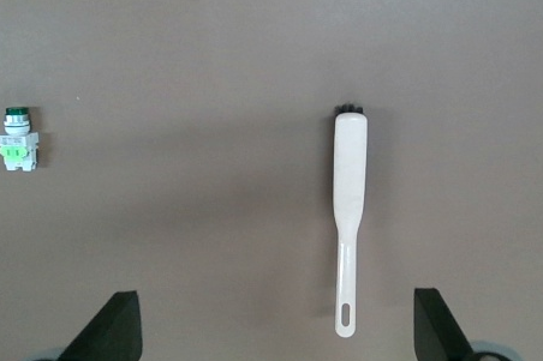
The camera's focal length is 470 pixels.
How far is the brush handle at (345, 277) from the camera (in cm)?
64.6
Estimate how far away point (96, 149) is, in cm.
61.6
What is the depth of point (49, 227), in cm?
63.9
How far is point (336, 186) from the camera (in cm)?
58.3
